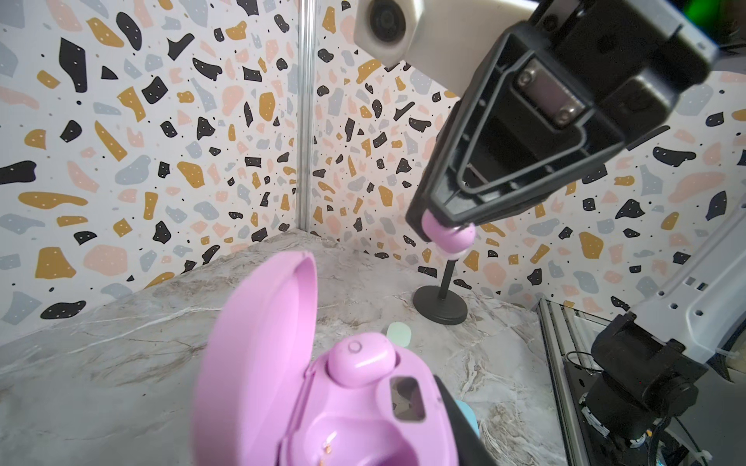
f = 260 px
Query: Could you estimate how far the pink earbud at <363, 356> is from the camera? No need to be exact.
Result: 8 centimetres.
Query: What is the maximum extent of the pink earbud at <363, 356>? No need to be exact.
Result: 2 centimetres.
